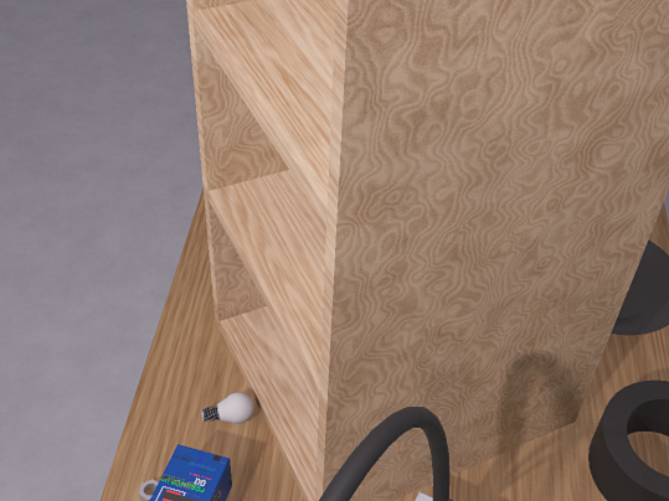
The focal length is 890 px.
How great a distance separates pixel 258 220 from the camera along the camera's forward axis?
0.691 meters

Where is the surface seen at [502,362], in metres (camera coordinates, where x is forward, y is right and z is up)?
(0.639, 0.121, -0.081)

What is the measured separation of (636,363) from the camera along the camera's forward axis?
2.690 feet

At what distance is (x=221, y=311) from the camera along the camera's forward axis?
2.680 ft

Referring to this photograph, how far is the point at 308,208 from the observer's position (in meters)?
0.702

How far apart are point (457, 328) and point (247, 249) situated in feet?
0.581

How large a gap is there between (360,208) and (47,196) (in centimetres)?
151.5

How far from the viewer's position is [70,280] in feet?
5.536

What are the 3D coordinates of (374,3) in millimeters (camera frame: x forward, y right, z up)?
(375, 17, 104)

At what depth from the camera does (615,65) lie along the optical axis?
0.471 m

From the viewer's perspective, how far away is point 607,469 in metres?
0.704

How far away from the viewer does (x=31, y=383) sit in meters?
1.520

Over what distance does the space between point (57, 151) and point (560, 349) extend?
1521 millimetres

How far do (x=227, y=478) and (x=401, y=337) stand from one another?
0.734 feet

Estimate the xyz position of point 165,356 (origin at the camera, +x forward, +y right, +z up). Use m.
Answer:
(0.809, -0.151, -0.095)

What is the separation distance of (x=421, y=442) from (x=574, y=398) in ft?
0.508

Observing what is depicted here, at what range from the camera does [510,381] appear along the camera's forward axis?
0.665m
